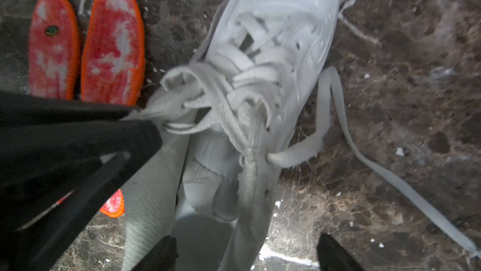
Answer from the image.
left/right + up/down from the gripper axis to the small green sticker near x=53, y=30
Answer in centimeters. left 22.6 centimeters and up 10.1 centimeters
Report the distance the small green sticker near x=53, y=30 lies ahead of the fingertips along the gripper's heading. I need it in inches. around 7.1 inches
